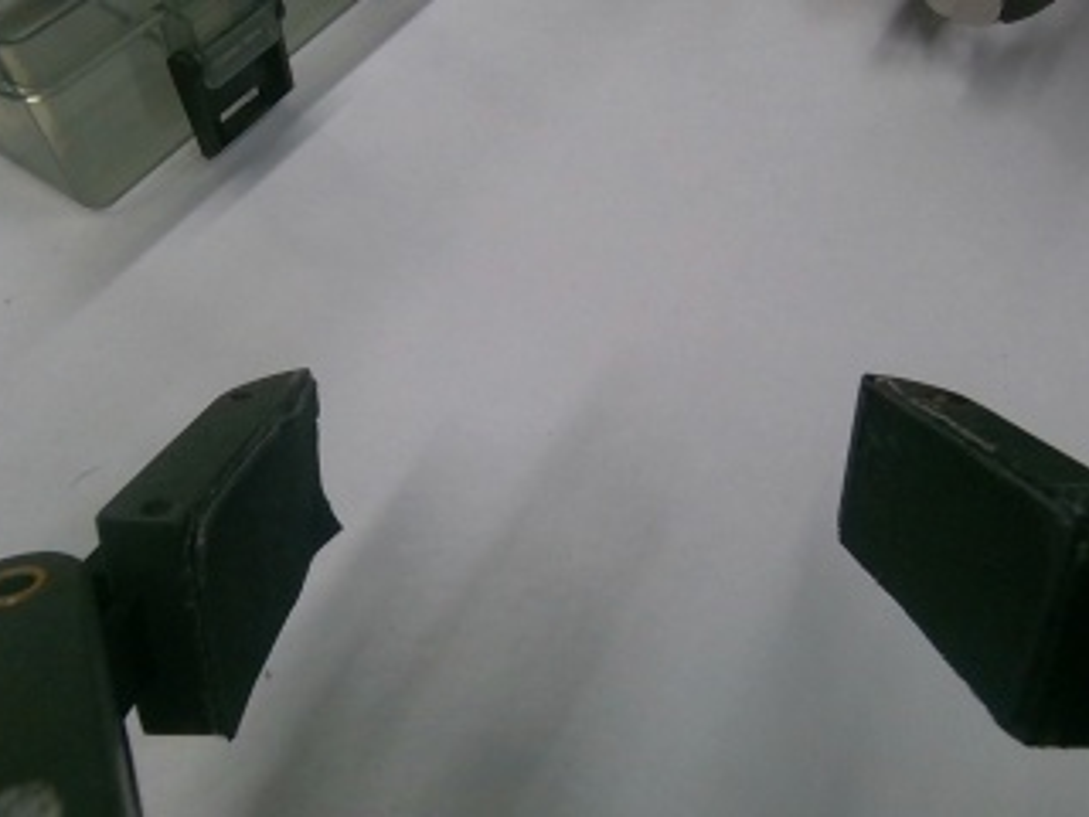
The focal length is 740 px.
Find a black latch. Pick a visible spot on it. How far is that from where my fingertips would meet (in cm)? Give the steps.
Where the fingertips would meet: at (572, 422), depth ≈ 11.2 cm
Black latch: at (233, 83), depth ≈ 15.1 cm
Forward = object depth − fingertip depth = 15.1 − 11.2 = 3.9 cm
Right of the fingertips ≈ -6.6 cm
Down from the fingertips ≈ -6.9 cm
Straight-line distance = √(forward² + right² + down²) = √(3.9² + (-6.6)² + (-6.9)²) = 10.3 cm
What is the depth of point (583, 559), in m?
0.134
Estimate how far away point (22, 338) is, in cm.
14.0
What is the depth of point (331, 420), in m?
0.140
